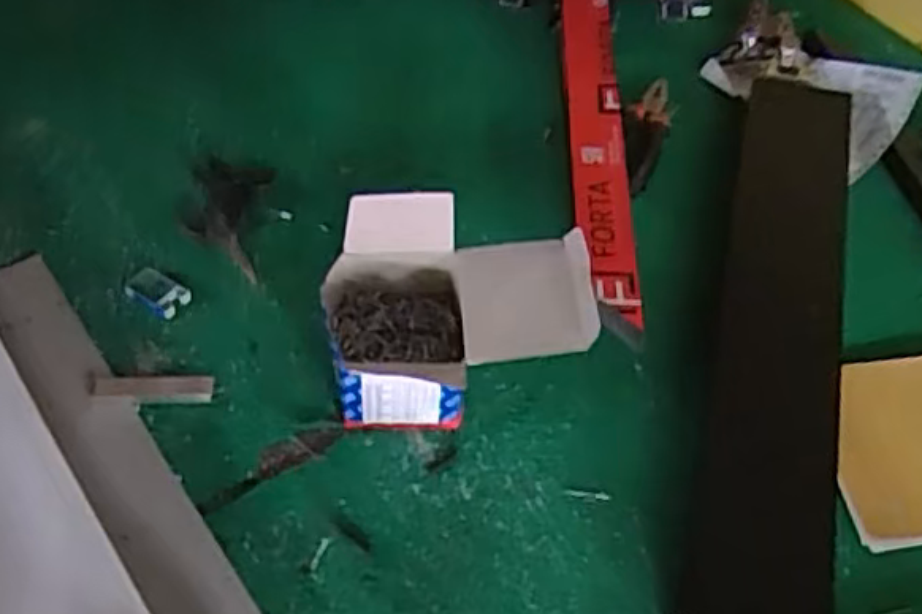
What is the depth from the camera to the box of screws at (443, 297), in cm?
75.4
